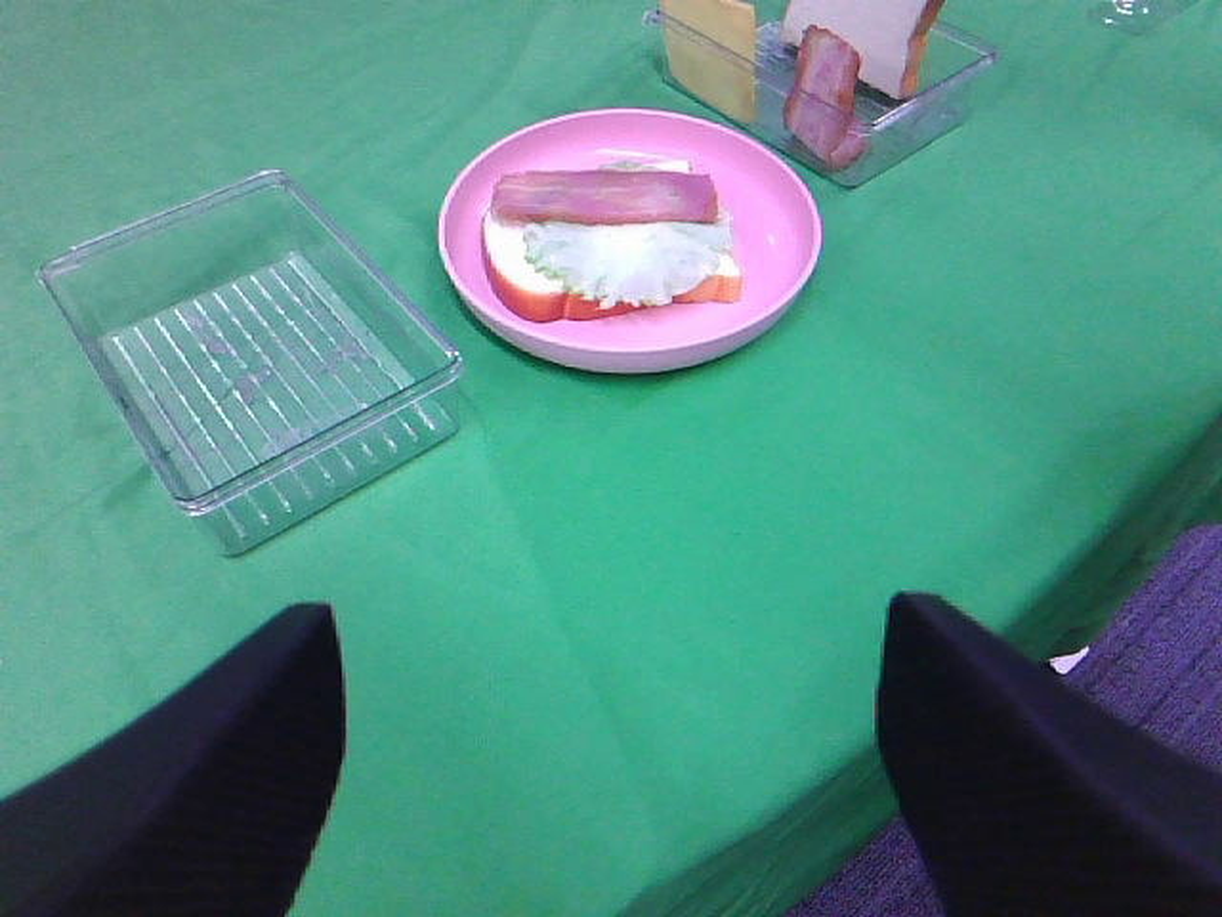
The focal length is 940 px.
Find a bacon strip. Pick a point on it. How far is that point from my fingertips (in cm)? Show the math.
Where the fingertips would meet: pixel (606, 664), depth ≈ 12.1 cm
Bacon strip: pixel (596, 195), depth ≈ 53.5 cm
Forward = object depth − fingertip depth = 53.5 − 12.1 = 41.4 cm
Right of the fingertips ≈ -0.6 cm
Down from the fingertips ≈ -15.7 cm
Total distance = √(forward² + right² + down²) = √(41.4² + (-0.6)² + (-15.7)²) = 44.3 cm
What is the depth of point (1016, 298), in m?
0.525
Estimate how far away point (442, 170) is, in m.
0.603
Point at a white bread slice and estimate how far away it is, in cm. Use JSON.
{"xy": [884, 29], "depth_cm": 62.8}
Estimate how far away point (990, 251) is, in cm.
55.1
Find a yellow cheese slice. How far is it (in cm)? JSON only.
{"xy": [715, 58], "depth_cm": 61.6}
